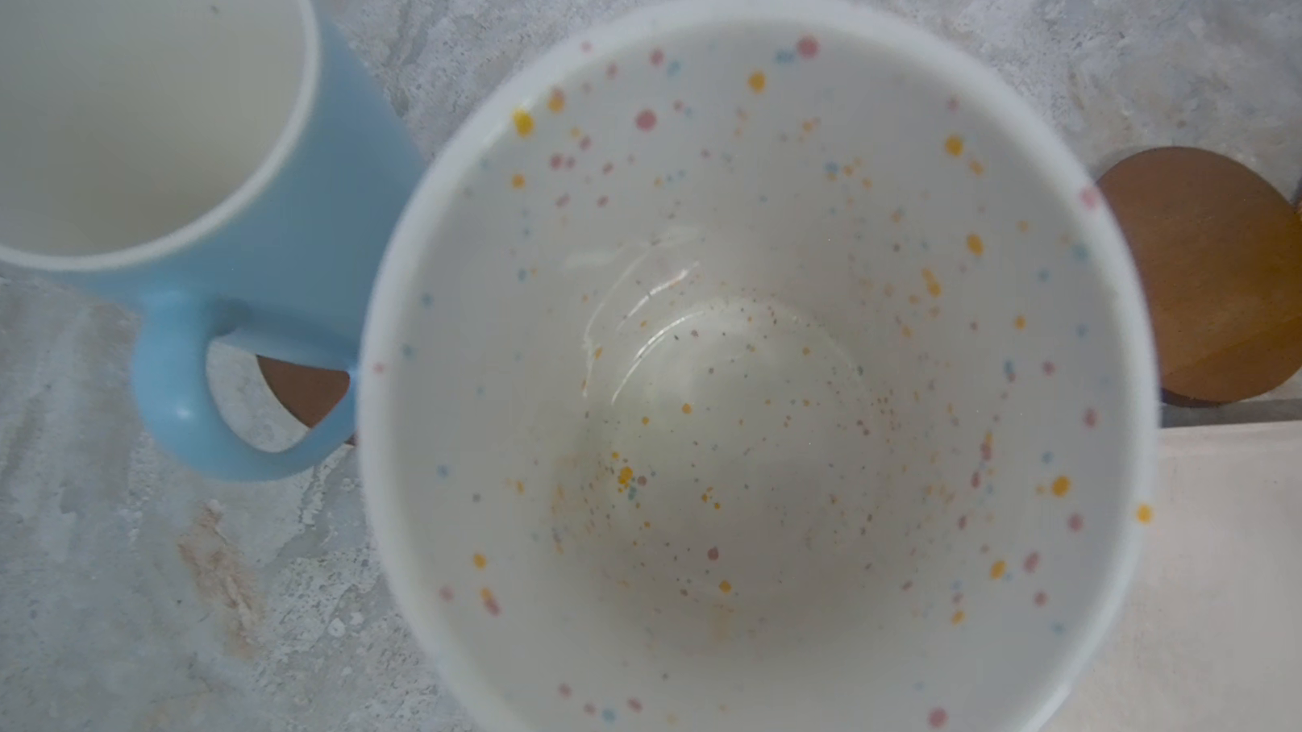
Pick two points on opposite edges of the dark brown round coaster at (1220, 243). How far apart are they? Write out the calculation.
Physical size: about 10.5 cm
Opposite edges: (1185, 147), (1262, 392)
Apparent size = sqrt((1262 - 1185)^2 + (392 - 147)^2) = 257 px
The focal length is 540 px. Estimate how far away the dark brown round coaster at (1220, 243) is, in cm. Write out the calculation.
Distance from the camera = focal length * physical size / apparent size = 540 * 10.5 / 257 = 22.1 cm
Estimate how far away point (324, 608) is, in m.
0.203
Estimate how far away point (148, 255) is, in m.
0.105
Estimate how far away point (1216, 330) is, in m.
0.226
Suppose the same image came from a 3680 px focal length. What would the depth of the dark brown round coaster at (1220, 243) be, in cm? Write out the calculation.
Distance from the camera = focal length * physical size / apparent size = 3680 * 10.5 / 257 = 150.4 cm
